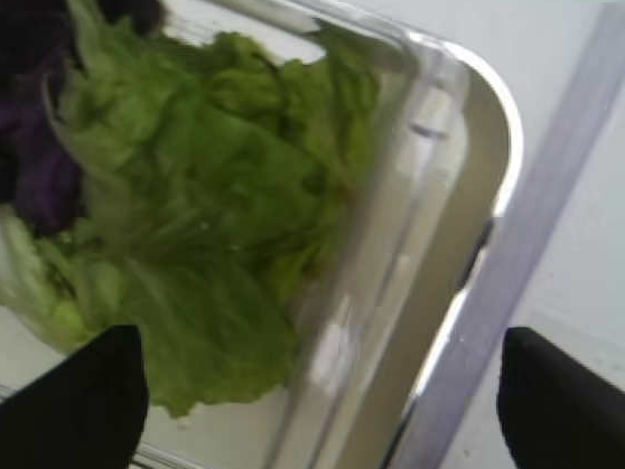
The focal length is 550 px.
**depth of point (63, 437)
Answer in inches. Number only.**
3.5

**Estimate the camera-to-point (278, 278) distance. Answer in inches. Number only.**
6.6

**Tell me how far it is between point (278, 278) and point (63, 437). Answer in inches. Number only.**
3.4

